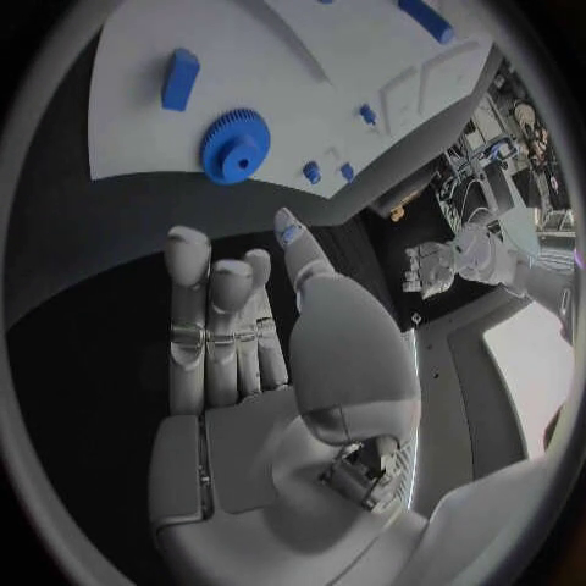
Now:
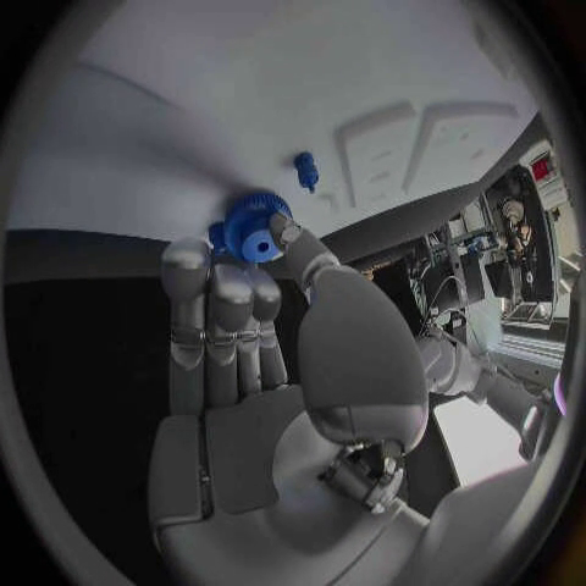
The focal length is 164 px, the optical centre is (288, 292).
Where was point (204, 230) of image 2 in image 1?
[300, 169]
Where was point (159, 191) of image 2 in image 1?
[290, 136]
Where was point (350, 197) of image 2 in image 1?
[386, 128]
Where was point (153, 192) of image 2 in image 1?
[286, 137]
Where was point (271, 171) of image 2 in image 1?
[348, 119]
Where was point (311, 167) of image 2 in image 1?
[371, 113]
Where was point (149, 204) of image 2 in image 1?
[279, 147]
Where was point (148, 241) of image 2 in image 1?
[257, 187]
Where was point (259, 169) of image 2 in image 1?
[342, 119]
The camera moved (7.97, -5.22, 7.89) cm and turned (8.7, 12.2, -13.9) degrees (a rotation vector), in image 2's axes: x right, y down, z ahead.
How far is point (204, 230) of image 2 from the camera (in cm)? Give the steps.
In image 1: (300, 169)
Lens distortion: too large to triangulate
Depth by eye ≈ 14.0 cm
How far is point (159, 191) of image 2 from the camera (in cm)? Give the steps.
In image 1: (290, 136)
Lens distortion: too large to triangulate
Depth by eye ≈ 7.7 cm
